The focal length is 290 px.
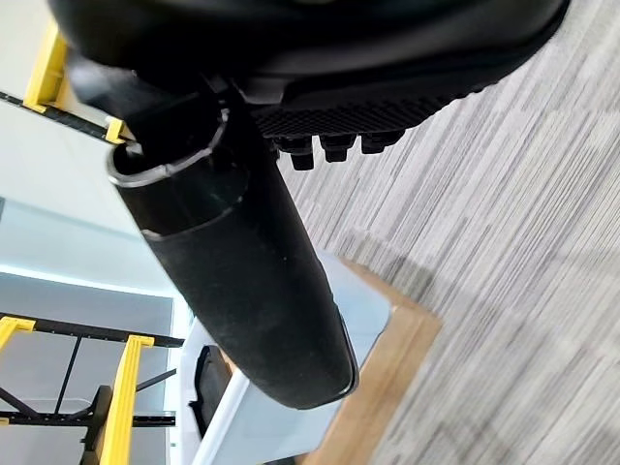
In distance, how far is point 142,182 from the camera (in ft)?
0.168

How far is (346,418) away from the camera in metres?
0.674

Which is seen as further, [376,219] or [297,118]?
[376,219]

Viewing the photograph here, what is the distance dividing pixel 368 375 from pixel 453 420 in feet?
0.682

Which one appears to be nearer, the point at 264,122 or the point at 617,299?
the point at 264,122

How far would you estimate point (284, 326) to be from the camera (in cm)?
7.7

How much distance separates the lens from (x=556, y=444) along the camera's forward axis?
1.629 ft

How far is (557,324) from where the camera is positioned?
553mm

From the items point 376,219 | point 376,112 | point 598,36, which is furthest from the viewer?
point 376,219

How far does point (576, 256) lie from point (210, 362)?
2.888 ft

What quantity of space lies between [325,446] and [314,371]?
0.737 m

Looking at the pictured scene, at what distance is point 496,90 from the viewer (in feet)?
2.738

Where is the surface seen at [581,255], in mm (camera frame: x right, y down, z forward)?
(523, 32, 557)

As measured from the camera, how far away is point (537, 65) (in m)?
0.755

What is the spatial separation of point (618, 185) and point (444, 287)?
0.391m

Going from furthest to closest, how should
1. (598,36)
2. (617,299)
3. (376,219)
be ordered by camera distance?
(376,219) → (598,36) → (617,299)

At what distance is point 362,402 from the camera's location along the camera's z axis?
0.680 meters

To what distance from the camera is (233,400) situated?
0.502m

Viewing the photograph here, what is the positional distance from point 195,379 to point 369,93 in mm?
930

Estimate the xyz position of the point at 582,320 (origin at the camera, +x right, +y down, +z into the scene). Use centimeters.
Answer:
(49.6, 14.8, 52.5)

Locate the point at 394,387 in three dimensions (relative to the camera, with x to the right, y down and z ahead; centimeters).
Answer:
(21.0, 36.4, 71.7)

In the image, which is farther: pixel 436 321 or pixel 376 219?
pixel 376 219

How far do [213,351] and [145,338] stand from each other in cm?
52.9
